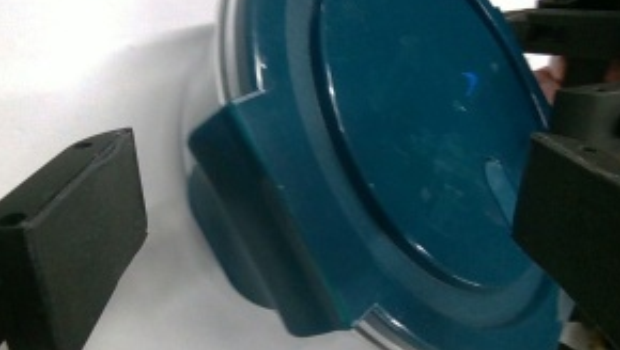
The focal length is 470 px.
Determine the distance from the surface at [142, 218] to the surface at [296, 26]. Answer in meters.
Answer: Roughly 0.056 meters in a straight line.
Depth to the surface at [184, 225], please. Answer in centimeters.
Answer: Depth: 15.0 centimeters.
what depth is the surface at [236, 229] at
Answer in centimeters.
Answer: It's 9.6 centimeters away.
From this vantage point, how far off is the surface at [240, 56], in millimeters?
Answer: It's about 96 millimeters away.
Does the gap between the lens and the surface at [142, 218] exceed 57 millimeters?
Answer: Yep.
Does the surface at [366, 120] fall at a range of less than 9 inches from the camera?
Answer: Yep.
